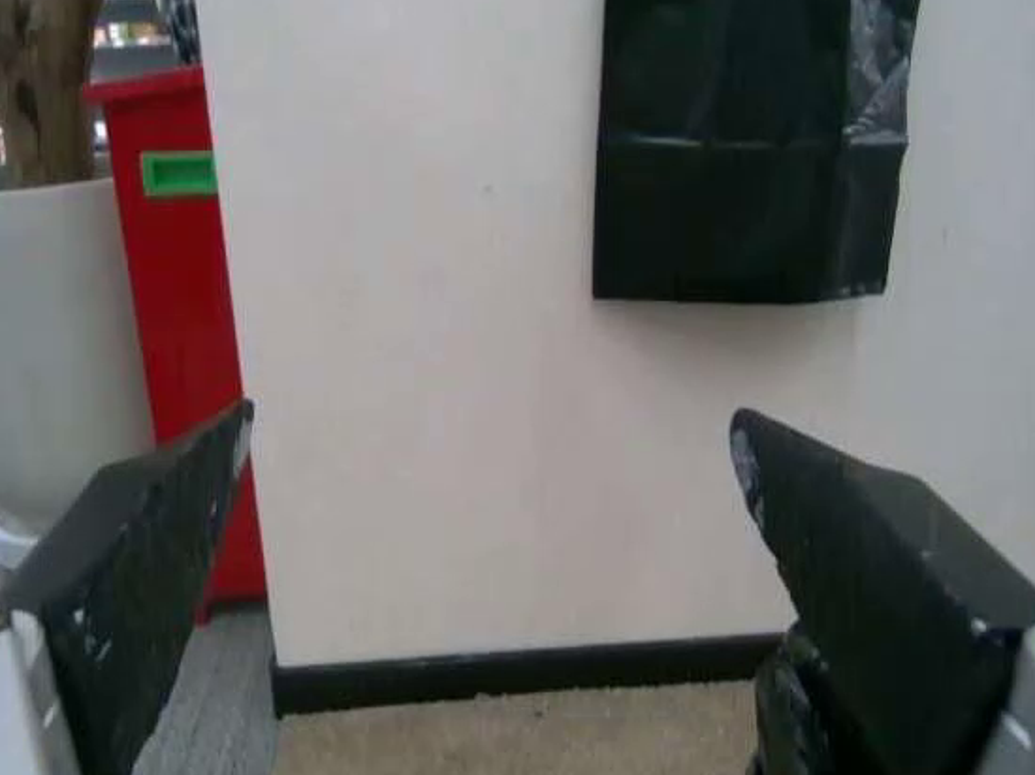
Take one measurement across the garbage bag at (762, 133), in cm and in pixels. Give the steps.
Physical size ≈ 30.2 cm
Endpoints: (600, 129), (905, 138)
Size in the image = sqrt((905 - 600)^2 + (138 - 129)^2) = 305 px
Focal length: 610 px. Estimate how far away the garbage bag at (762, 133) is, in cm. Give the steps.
Distance = focal length * physical size / size in the image = 610 * 30.2 / 305 = 60.4 cm
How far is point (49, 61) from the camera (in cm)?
87.5
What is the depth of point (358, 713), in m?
0.809
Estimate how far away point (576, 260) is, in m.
0.661
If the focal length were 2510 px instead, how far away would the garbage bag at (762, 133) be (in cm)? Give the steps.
Distance = focal length * physical size / size in the image = 2510 * 30.2 / 305 = 248.5 cm
